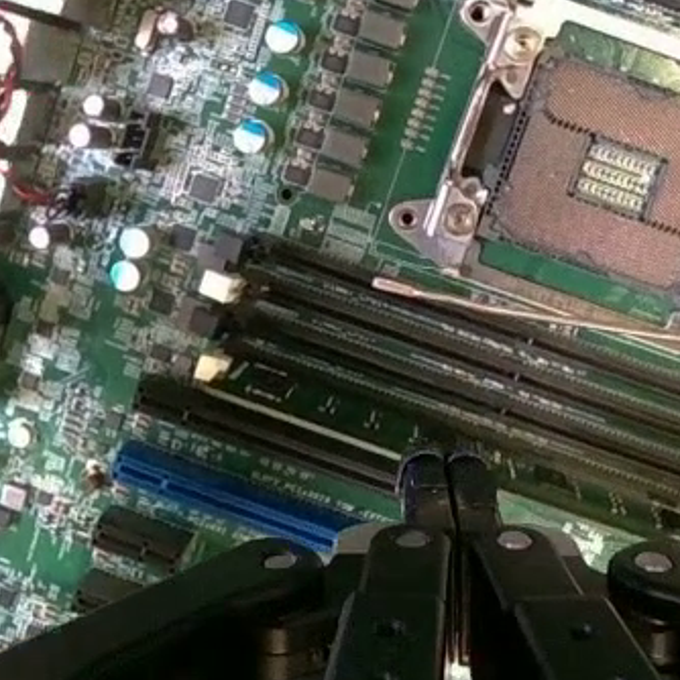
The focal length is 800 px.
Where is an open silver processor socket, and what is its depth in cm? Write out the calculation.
Location: (615, 176)
Opposite edges: (593, 271), (657, 26)
Size in pixels = √((657 - 593)² + (271 - 26)²) = 253 px
Actual size ≈ 6.4 cm
Distance from the camera = focal length · actual size / size in pixels = 800 · 6.4 / 253 = 20.2 cm
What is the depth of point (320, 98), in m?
0.208
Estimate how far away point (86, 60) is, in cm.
21.2
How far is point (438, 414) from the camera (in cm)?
21.5
